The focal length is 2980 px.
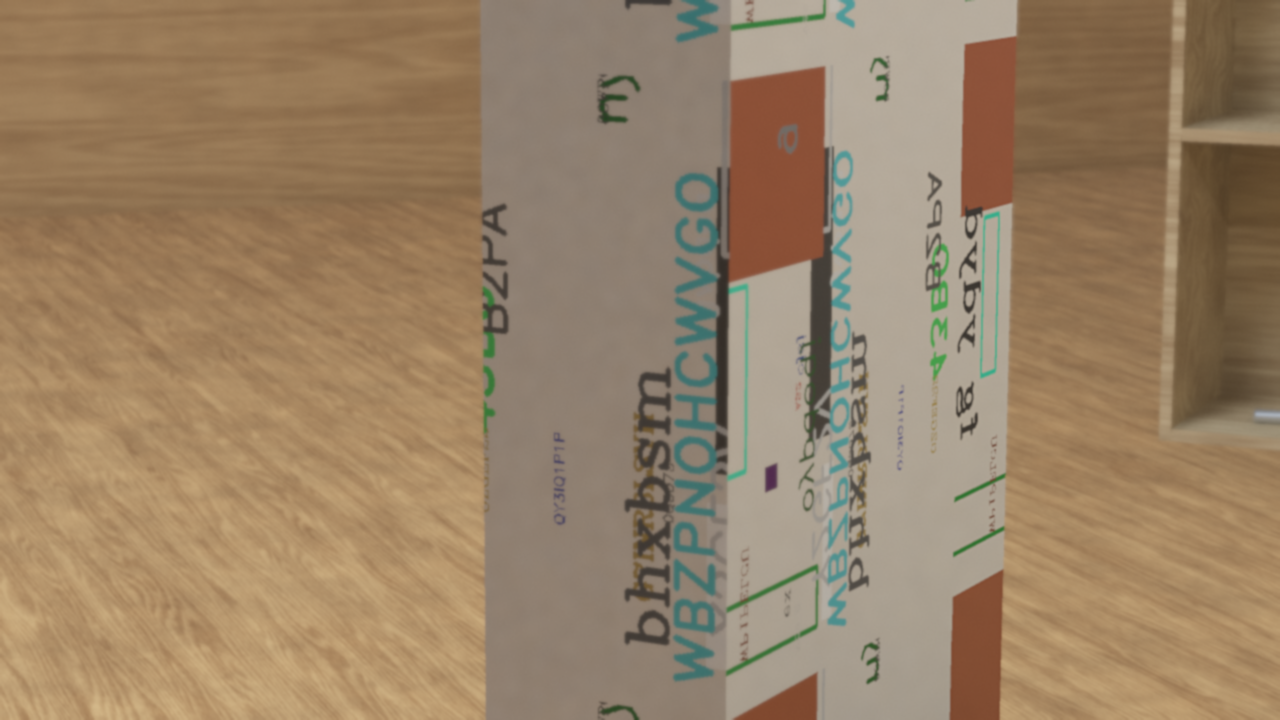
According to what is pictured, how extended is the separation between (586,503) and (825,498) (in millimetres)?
38

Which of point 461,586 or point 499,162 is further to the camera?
point 461,586

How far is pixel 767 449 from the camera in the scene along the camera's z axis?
412mm

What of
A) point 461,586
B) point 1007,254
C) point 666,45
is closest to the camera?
point 666,45

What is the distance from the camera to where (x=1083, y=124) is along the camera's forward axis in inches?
165.60

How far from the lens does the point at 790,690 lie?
425 mm

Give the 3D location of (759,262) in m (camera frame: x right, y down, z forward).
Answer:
(0.016, -0.013, 0.404)

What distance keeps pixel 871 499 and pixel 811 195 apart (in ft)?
0.172

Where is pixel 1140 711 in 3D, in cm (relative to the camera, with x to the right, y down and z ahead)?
(27.7, 19.5, 164.9)

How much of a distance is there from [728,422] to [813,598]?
4.1cm

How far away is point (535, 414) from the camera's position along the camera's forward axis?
1.363 feet

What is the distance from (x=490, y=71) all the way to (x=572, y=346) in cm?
4.0

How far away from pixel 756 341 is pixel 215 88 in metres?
3.418

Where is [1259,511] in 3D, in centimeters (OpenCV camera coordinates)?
(44.3, 10.8, 213.0)

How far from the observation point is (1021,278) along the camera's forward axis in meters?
3.221

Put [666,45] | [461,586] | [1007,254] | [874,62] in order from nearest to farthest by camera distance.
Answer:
[666,45]
[874,62]
[1007,254]
[461,586]

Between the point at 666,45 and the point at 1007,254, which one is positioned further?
the point at 1007,254

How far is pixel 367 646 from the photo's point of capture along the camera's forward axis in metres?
1.776

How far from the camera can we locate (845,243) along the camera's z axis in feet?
1.403

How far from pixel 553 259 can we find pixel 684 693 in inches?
2.46

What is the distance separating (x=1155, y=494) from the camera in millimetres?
2183

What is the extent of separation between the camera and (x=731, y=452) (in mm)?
402

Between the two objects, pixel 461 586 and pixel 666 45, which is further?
pixel 461 586
